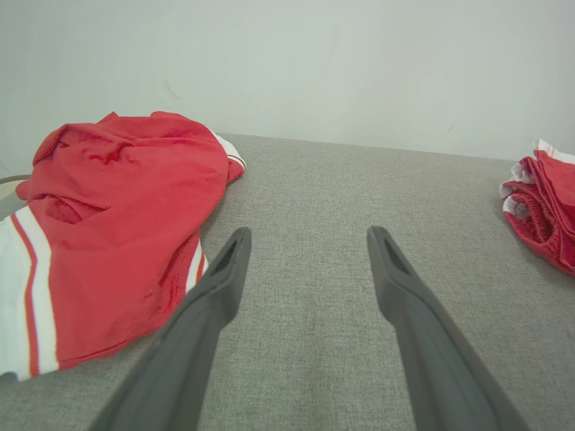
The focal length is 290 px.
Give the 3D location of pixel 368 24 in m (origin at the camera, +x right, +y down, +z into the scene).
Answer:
(0.138, -0.328, 0.480)

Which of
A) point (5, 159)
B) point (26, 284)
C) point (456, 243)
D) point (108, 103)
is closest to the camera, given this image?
point (26, 284)

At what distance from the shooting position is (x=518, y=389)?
15.0 centimetres

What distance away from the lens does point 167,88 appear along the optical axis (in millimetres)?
552

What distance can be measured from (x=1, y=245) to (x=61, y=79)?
51.0 centimetres

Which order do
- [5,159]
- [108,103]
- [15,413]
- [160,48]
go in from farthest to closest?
1. [5,159]
2. [108,103]
3. [160,48]
4. [15,413]

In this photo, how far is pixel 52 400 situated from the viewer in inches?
5.63

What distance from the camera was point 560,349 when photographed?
16.7cm

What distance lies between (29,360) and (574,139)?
86.8 centimetres

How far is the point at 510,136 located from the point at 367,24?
0.375 metres

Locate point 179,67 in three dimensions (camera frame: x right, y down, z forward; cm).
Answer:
(-19.6, -27.0, 53.2)

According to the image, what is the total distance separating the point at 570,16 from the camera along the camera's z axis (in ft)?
1.461

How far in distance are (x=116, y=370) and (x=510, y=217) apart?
317 millimetres

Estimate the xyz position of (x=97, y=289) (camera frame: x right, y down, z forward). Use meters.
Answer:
(-0.099, 0.039, 0.158)

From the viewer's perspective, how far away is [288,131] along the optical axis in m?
0.585

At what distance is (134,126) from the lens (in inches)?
12.14

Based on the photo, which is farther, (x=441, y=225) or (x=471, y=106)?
(x=471, y=106)

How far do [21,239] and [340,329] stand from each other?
8.39 inches

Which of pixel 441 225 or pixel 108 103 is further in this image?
pixel 108 103

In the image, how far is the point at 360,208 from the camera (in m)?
0.265

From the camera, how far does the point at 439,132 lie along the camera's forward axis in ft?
1.877

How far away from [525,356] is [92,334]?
238 mm
